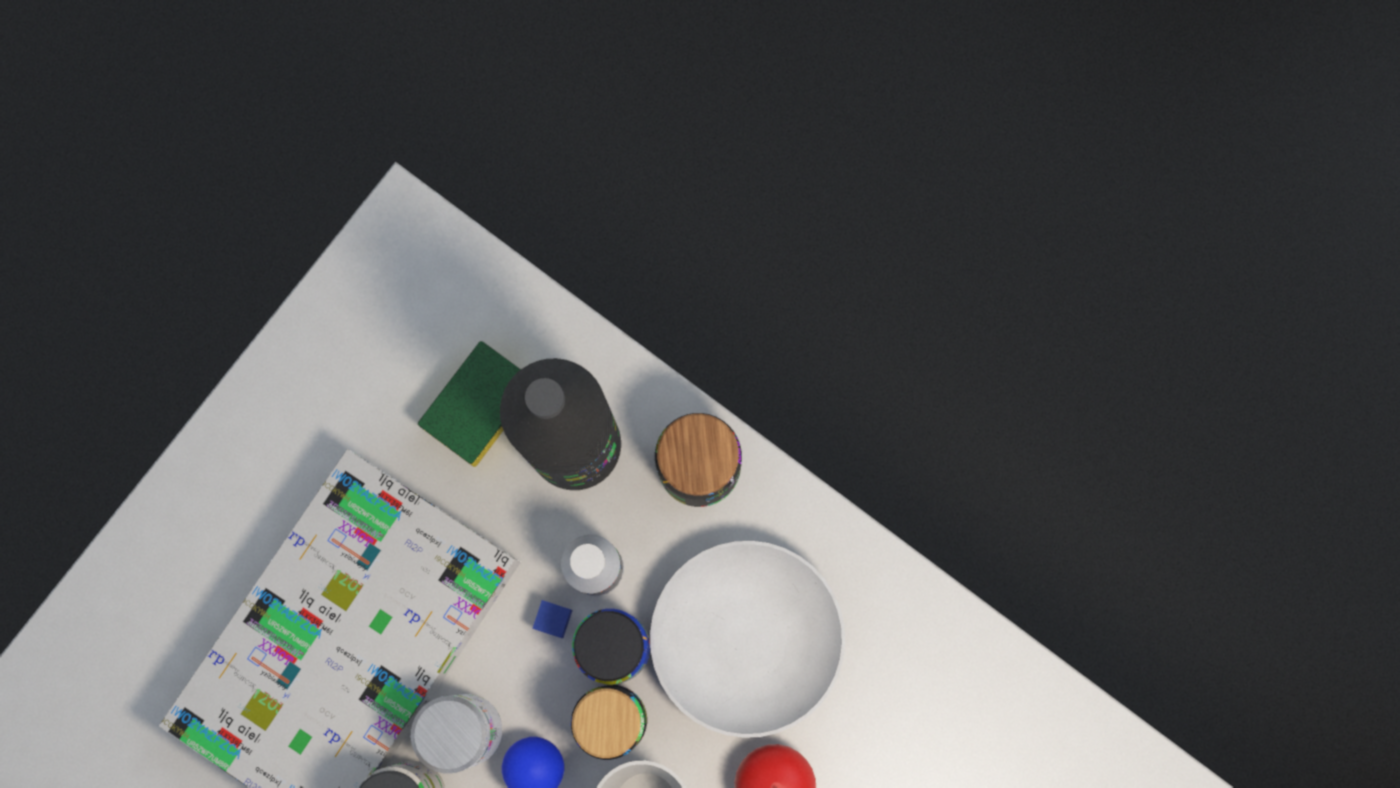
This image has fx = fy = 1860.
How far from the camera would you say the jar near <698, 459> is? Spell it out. one hundred sixty-five centimetres
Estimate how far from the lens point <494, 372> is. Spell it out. one hundred seventy-four centimetres
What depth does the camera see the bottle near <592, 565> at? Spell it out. one hundred sixty-three centimetres
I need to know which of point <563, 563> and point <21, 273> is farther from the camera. point <21, 273>
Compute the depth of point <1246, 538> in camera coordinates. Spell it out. two hundred fifty centimetres
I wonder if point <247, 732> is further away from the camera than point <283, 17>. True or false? false
